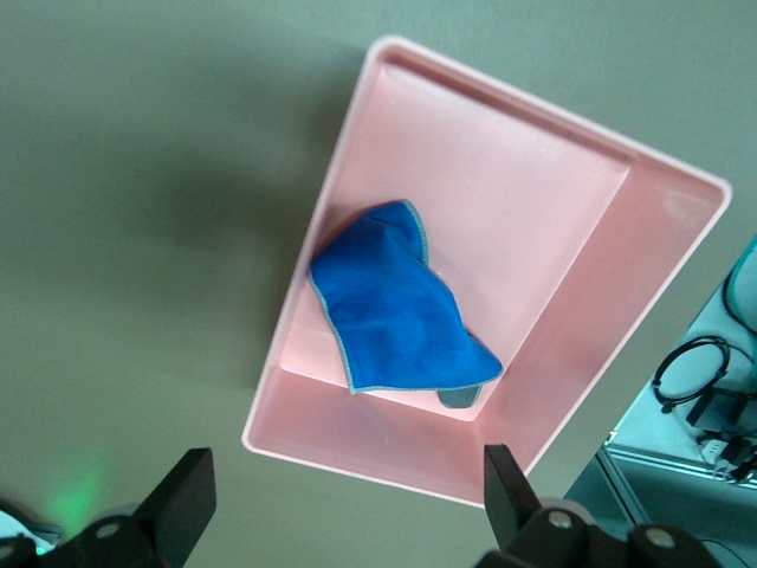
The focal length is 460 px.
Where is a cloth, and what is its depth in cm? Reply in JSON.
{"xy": [396, 309], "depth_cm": 39.7}
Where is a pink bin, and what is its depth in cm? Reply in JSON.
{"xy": [498, 178], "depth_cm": 37.4}
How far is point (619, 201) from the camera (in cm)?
37.5
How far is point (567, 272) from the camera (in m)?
0.41
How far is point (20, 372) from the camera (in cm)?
45.7
